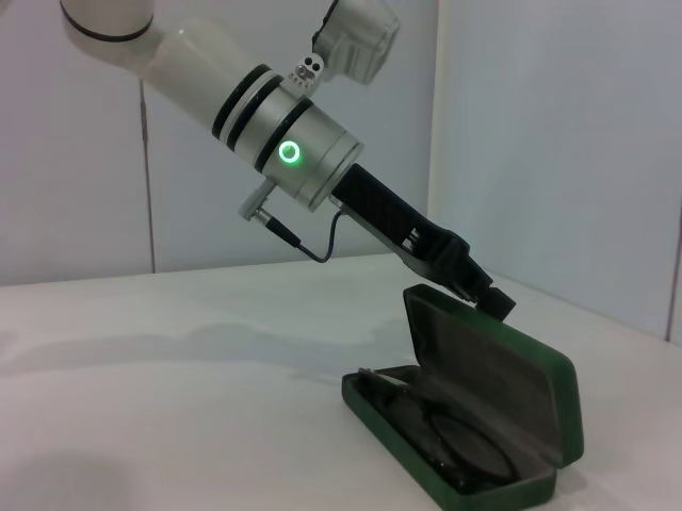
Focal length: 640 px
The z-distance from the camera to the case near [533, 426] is 393 millimetres.
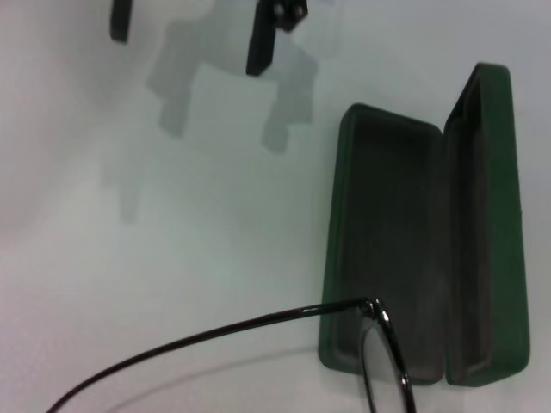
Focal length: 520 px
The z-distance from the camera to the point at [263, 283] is 314 millimetres.
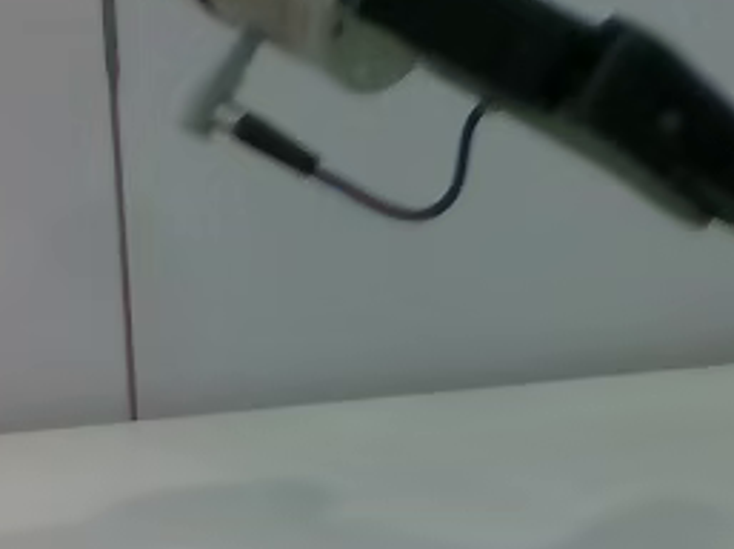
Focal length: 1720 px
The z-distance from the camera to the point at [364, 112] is 858 millimetres.
